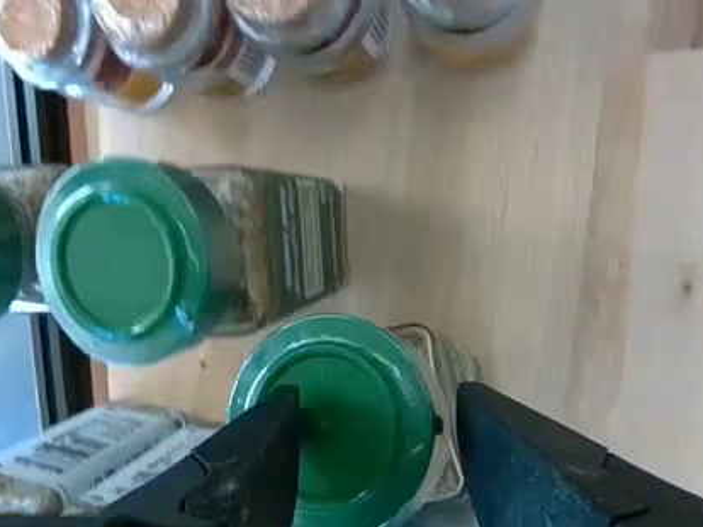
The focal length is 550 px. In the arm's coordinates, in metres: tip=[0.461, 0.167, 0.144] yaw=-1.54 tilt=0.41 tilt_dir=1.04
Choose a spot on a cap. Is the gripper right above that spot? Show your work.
Cap: pixel (330, 354)
Where the gripper would land: (375, 406)
Gap right in the picture ~ -0.007 m
Gap up in the picture ~ 0.011 m
Picture right, in the arm's axes = (cos(yaw), sin(yaw)) = (cos(-1.54), sin(-1.54)) = (0.031, -1.000)
Picture up, in the arm's axes = (-sin(yaw), cos(yaw)) = (1.000, 0.031)
Move = gap right * picture right + gap up * picture up = -0.007 * (0.031, -1.000) + 0.011 * (1.000, 0.031) = (0.011, 0.007) m
New position = tip + move = (0.461, 0.167) + (0.011, 0.007) = (0.472, 0.174) m
Length of the move = sqrt(0.011**2 + 0.007**2) = 0.013 m
Lined up (within 0.02 m)? 0.013 < 0.02, so yes
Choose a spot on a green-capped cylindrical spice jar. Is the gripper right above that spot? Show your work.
Green-capped cylindrical spice jar: pixel (182, 254)
Where the gripper would land: (375, 406)
Gap right in the picture ~ -0.037 m
Gap up in the picture ~ 0.030 m
Picture right, in the arm's axes = (cos(yaw), sin(yaw)) = (cos(-1.54), sin(-1.54)) = (0.031, -1.000)
Picture up, in the arm's axes = (-sin(yaw), cos(yaw)) = (1.000, 0.031)
Move = gap right * picture right + gap up * picture up = -0.037 * (0.031, -1.000) + 0.030 * (1.000, 0.031) = (0.029, 0.038) m
New position = tip + move = (0.461, 0.167) + (0.029, 0.038) = (0.490, 0.205) m
Length of the move = sqrt(0.029**2 + 0.038**2) = 0.048 m
Lined up (within 0.02 m)? 0.048 >= 0.02, so no
